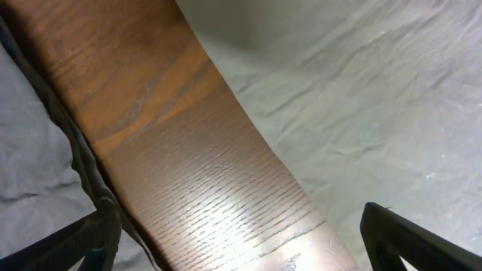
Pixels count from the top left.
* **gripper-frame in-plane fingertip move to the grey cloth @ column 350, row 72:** 3.4 in right, 1.4 in up
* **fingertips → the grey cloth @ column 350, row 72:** 6.1 in
